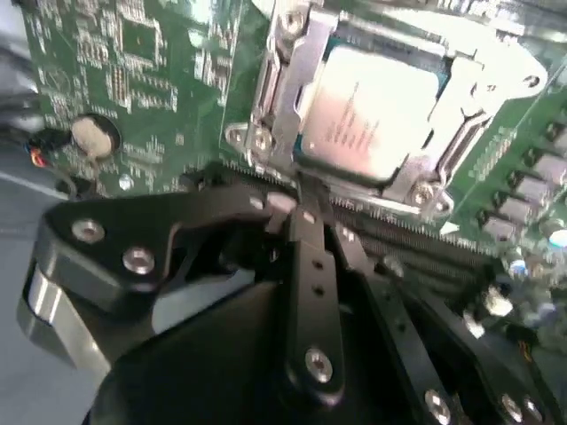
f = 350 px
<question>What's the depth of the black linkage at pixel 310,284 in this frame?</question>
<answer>3.4 inches</answer>
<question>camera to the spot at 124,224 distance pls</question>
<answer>3.1 inches</answer>
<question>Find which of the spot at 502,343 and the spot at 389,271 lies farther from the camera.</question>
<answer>The spot at 502,343</answer>
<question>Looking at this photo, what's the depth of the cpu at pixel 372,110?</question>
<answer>5.0 inches</answer>
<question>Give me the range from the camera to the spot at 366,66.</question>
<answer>4.7 inches</answer>
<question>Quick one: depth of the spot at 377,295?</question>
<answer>3.7 inches</answer>
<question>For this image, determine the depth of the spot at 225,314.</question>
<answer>3.0 inches</answer>
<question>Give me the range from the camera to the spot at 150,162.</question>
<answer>6.8 inches</answer>
